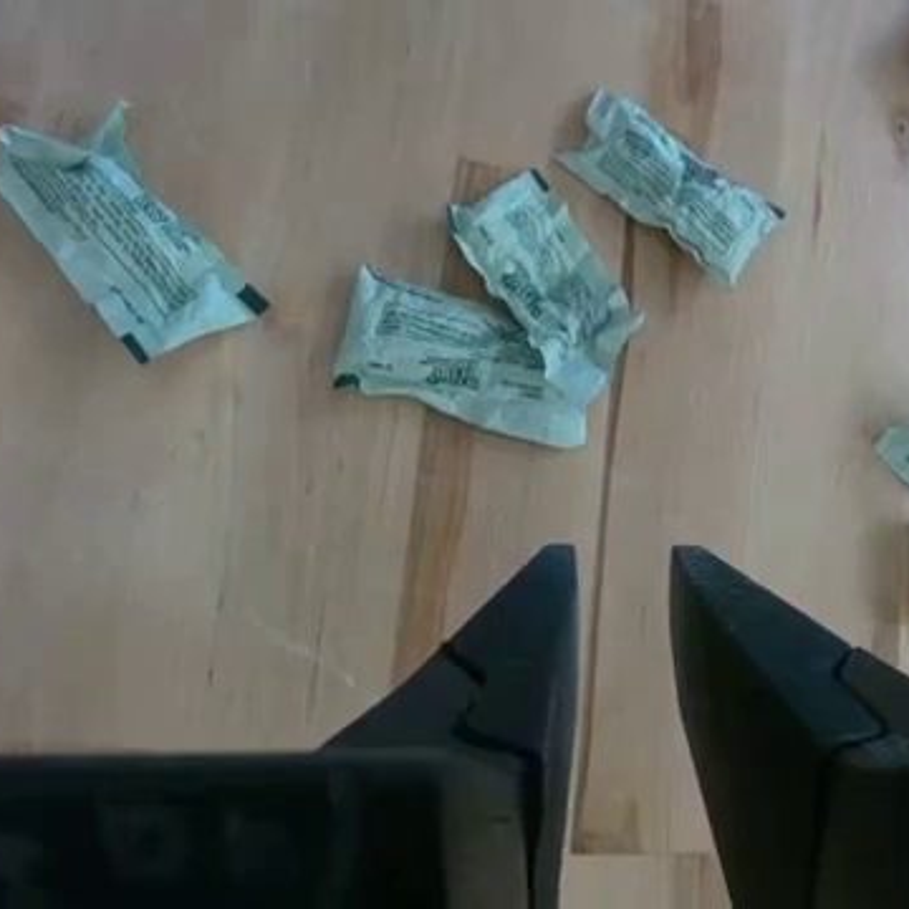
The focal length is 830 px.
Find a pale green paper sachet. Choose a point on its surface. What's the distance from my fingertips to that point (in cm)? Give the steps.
Where the fingertips would meet: pixel (640, 592), depth ≈ 10.9 cm
Pale green paper sachet: pixel (150, 273), depth ≈ 16.0 cm
Forward = object depth - fingertip depth = 16.0 - 10.9 = 5.1 cm
Right of the fingertips ≈ -9.0 cm
Down from the fingertips ≈ -5.3 cm
Distance = sqrt(forward^2 + right^2 + down^2) = sqrt(5.1^2 + (-9.0)^2 + (-5.3)^2) = 11.6 cm
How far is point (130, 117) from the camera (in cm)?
17.0
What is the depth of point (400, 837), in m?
0.04
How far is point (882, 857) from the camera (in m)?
0.05
